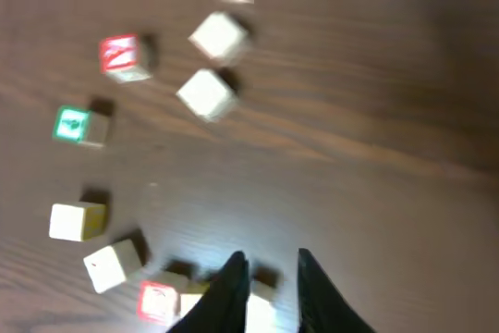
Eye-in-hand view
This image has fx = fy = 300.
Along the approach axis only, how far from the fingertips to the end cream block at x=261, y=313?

Approx. 3.5in.

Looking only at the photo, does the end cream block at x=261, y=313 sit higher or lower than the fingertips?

Lower.

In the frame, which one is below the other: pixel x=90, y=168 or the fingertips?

The fingertips.

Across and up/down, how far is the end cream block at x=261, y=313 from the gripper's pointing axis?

Left 0.1in; down 5.0in.

